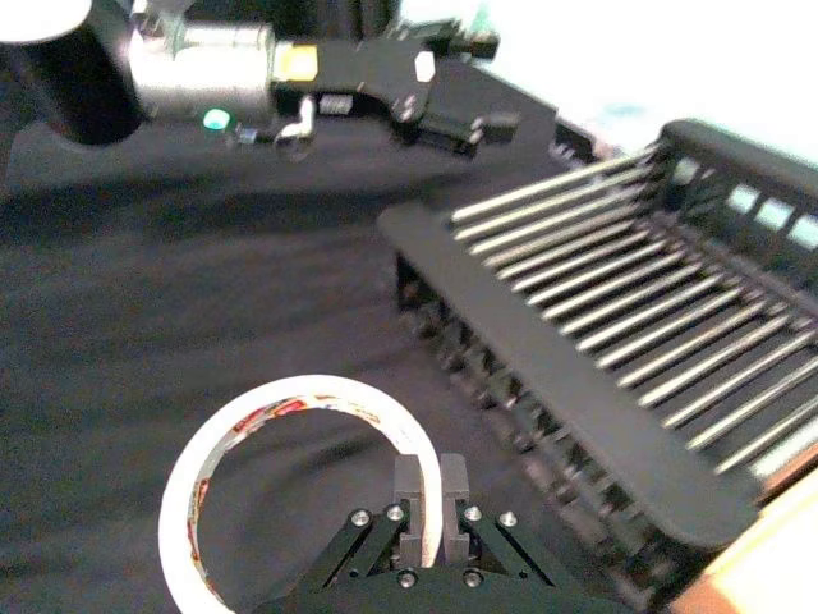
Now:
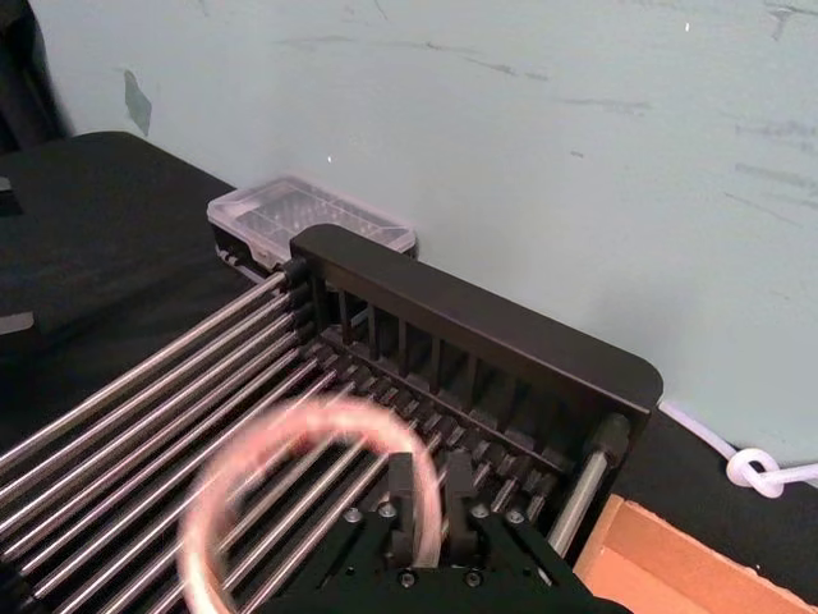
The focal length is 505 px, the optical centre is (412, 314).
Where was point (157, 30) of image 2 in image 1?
out of view
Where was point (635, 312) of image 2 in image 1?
out of view
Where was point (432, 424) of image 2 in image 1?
[754, 296]
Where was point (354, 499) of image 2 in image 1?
[686, 324]
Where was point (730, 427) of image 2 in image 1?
out of view
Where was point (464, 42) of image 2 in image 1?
out of view
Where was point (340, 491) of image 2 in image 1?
[671, 318]
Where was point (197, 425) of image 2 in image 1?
[556, 250]
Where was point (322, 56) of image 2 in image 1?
out of view
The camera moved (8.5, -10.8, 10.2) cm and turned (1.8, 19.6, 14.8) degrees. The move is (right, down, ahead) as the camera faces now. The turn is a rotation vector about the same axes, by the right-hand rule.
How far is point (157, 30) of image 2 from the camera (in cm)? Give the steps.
In image 1: out of view, so can't triangulate
Estimated depth ≈ 49.8 cm
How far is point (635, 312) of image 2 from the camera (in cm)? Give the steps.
In image 1: out of view, so can't triangulate
Estimated depth ≈ 29.9 cm
